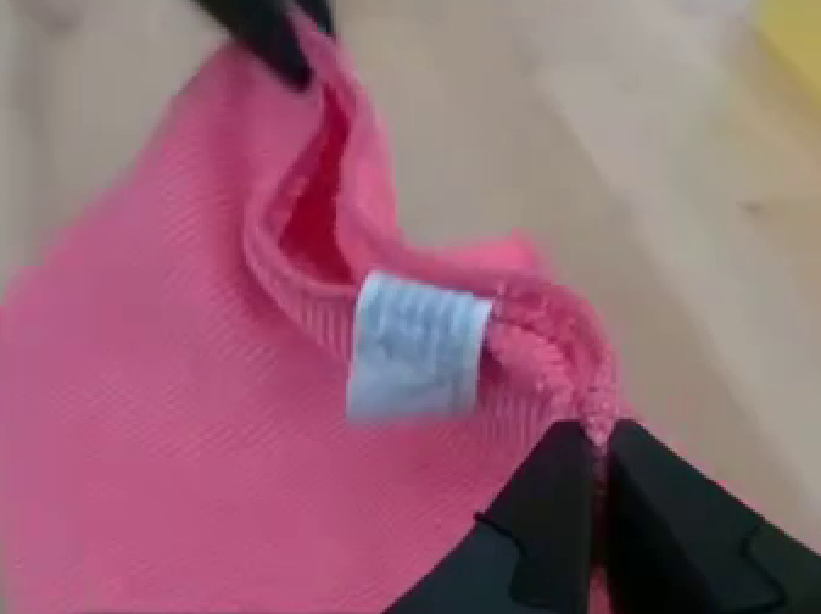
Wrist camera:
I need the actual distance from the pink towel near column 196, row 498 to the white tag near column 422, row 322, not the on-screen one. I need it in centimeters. 8.4 cm.
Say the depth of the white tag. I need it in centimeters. 11.2 cm.
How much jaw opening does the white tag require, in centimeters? 1.8 cm.
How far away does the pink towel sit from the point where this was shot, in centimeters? 16.5 cm.
